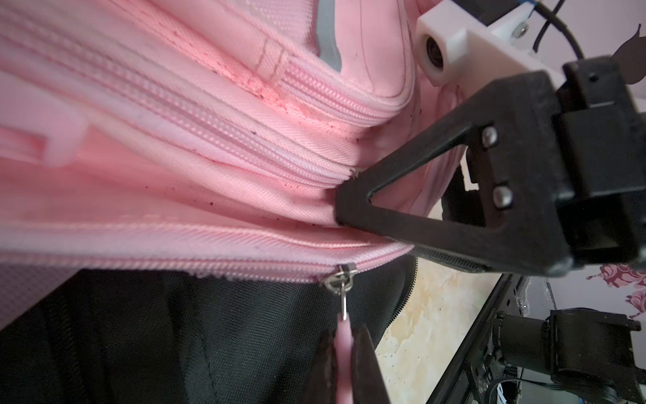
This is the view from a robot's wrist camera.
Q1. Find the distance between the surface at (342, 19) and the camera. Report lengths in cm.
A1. 12.4 cm.

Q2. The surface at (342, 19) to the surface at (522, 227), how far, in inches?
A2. 4.5 in.

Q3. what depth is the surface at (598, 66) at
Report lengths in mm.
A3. 85 mm.

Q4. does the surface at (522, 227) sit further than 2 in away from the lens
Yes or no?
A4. Yes.

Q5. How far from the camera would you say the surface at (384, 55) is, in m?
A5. 0.139 m.

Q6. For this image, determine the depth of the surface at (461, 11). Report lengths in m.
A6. 0.130 m.

